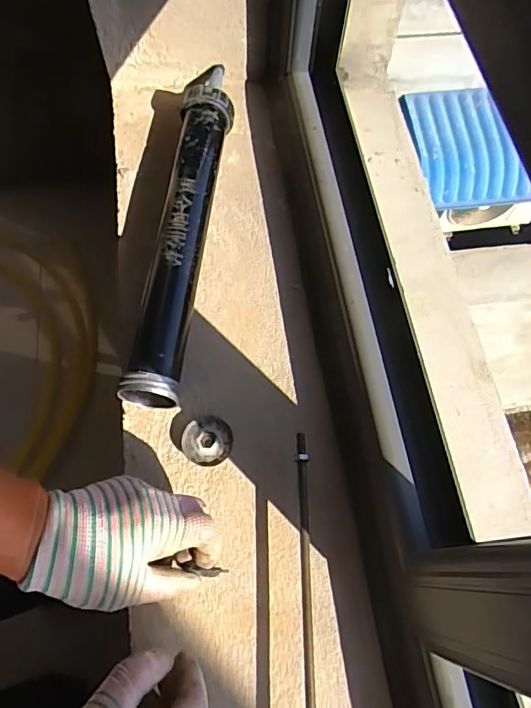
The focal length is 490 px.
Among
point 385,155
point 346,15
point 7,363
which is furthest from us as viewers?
point 7,363

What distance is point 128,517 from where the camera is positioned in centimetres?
35.2

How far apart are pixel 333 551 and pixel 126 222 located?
1.396 ft

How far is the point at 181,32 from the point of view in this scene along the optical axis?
610 millimetres

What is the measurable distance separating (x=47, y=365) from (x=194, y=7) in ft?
7.677

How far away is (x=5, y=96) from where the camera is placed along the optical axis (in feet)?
4.193

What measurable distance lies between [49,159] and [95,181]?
13.7 cm

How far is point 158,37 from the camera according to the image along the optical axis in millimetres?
609

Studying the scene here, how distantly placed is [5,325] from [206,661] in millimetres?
2364

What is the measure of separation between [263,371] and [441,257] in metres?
0.252

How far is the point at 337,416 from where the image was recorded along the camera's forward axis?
0.487 m

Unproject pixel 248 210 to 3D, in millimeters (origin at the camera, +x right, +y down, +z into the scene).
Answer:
(-21, -173, 597)

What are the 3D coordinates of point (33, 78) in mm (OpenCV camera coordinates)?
(-574, -682, 1224)

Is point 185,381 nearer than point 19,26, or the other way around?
point 185,381

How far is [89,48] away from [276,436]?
1072 mm

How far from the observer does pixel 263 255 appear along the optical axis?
57.8cm

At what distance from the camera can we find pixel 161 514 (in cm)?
35.9

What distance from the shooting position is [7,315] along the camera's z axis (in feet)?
7.765

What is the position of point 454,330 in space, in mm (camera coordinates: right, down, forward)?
(205, -25, 538)

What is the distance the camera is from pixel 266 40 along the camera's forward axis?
2.124ft

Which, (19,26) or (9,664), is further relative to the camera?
(19,26)

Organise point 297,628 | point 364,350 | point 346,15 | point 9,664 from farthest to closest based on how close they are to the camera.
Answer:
point 9,664 → point 346,15 → point 364,350 → point 297,628
